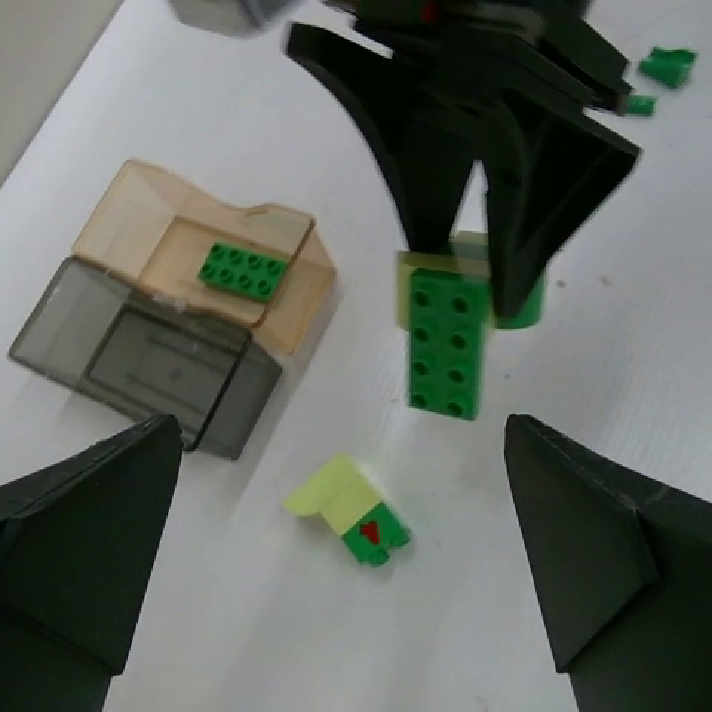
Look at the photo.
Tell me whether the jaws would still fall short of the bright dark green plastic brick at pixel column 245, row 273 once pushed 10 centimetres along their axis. yep
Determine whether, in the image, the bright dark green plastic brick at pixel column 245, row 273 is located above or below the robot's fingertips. above
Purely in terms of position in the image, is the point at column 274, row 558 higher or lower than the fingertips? lower
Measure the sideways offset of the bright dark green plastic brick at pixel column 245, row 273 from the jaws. 7.5 centimetres to the left
